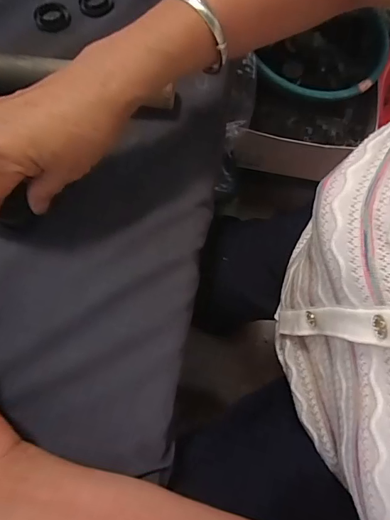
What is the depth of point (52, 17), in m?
0.405
